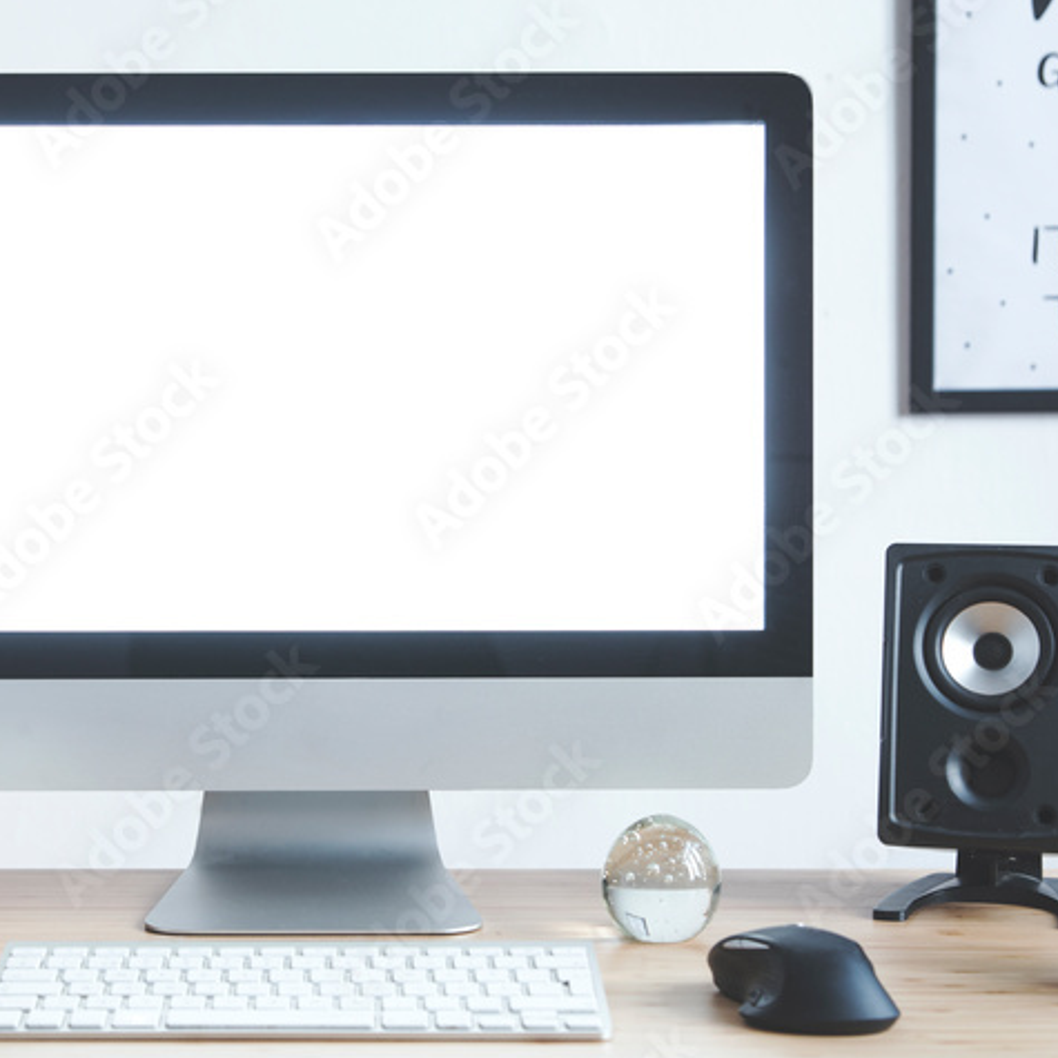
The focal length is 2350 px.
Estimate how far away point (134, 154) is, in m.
1.195
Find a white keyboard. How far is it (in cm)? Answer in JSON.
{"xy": [297, 990], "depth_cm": 105.8}
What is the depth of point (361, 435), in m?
1.200
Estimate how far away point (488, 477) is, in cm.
119.8
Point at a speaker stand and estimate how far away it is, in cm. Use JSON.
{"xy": [996, 887], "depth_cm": 123.7}
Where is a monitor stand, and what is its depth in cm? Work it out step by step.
Position in the image: (315, 867)
Endpoints: (172, 883), (446, 867)
Size in the image = √((446 - 172)² + (883 - 867)²) = 274 px
Actual size ≈ 14.5 cm
Distance = focal length · actual size / size in the image = 2350 · 14.5 / 274 = 124.4 cm
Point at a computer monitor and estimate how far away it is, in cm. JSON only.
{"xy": [312, 448], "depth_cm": 120.1}
